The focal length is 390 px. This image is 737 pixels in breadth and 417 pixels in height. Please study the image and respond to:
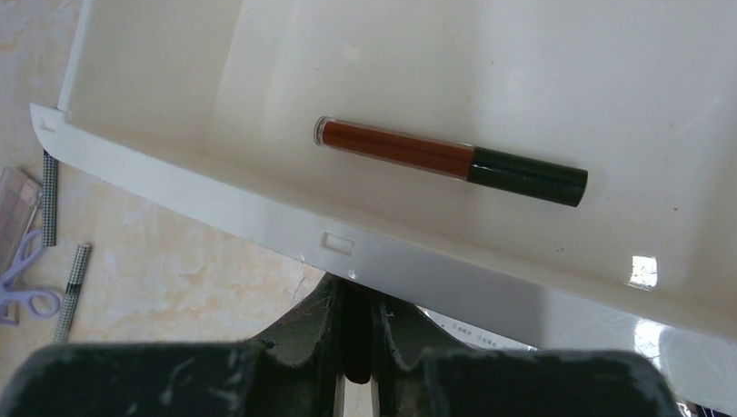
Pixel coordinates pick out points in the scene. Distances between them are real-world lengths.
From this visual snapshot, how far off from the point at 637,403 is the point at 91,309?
1.370 feet

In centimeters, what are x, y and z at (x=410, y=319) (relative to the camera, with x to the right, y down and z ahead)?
(1.0, 2.5, 9.0)

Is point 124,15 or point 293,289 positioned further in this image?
point 293,289

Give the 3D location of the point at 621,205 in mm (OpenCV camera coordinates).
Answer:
(87, -1, 134)

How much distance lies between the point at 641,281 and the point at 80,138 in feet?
0.663

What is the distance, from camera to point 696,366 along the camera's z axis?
8.6 cm

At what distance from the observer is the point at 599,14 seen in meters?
0.138

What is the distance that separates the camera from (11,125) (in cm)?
39.3

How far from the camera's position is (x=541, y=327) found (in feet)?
0.304

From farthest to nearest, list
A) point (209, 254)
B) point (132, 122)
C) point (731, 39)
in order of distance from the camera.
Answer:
point (209, 254) → point (132, 122) → point (731, 39)

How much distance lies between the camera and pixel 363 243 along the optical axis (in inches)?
4.18

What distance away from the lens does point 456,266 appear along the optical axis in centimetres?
9.8

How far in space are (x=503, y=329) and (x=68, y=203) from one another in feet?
1.343

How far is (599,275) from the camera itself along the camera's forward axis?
13.5 centimetres

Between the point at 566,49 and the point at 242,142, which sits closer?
the point at 566,49

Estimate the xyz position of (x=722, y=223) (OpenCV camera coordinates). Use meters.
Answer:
(0.114, 0.005, 0.125)

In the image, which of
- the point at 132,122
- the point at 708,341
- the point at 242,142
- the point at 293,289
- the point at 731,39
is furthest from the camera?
the point at 293,289

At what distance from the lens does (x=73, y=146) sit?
0.462ft

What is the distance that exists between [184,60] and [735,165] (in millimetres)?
208

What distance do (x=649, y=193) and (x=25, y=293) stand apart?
47.4cm

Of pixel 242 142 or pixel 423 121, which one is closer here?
pixel 423 121

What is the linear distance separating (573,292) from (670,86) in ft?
0.286

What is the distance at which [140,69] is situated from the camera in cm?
15.5
